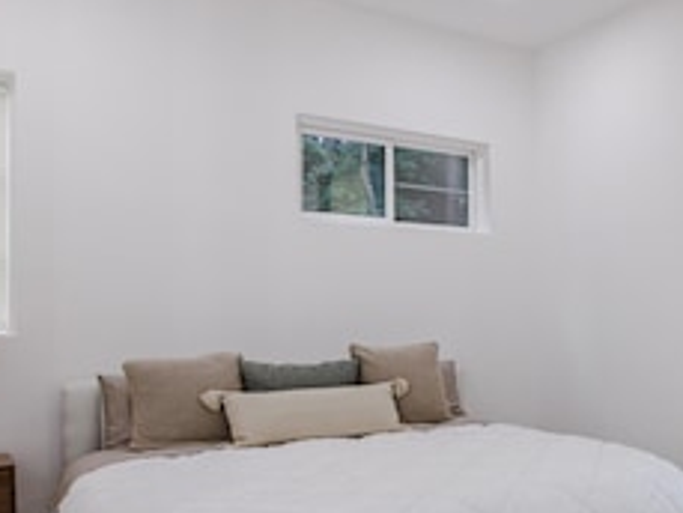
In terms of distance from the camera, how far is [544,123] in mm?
4831

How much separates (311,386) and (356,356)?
0.31 metres

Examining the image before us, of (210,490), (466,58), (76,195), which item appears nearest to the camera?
(210,490)

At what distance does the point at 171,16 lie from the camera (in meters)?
4.19

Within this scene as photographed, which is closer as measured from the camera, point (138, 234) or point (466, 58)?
point (138, 234)

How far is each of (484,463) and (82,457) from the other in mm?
1739

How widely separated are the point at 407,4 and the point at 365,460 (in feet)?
8.39

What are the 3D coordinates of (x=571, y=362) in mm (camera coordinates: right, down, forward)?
(1349, 620, 4519)

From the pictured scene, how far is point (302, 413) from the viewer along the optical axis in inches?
139

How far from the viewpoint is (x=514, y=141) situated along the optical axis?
4856mm

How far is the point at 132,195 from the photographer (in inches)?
160

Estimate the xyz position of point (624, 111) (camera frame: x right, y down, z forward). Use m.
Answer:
(1.52, -0.79, 4.14)

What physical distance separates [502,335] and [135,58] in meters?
2.32

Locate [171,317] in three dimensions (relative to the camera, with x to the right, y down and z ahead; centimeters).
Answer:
(-71, 30, 406)

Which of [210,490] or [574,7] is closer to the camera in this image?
[210,490]

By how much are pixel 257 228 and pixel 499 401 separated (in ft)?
5.43

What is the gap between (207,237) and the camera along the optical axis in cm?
416

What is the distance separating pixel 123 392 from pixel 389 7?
2.36 m

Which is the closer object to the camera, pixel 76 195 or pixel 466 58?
pixel 76 195

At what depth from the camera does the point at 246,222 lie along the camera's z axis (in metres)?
4.24

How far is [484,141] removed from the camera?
4788 millimetres

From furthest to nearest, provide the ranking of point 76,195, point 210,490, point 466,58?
point 466,58
point 76,195
point 210,490

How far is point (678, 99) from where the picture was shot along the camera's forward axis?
12.3 feet
